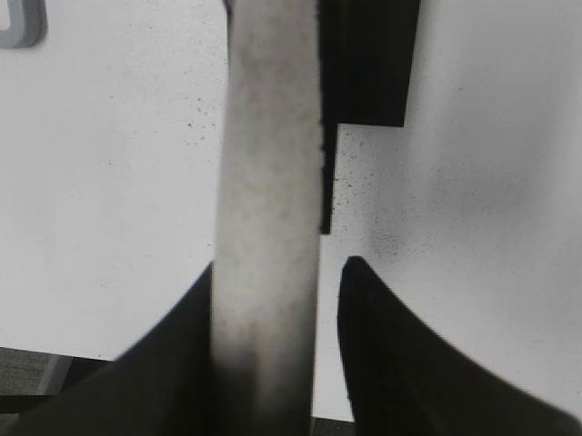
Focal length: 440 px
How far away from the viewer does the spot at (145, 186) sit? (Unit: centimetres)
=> 22.8
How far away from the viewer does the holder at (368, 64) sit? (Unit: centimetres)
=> 18.7
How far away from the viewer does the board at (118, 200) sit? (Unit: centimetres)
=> 23.3
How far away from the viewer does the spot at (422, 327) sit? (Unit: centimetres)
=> 8.5
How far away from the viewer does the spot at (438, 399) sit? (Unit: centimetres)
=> 6.2
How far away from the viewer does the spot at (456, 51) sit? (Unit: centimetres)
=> 18.7
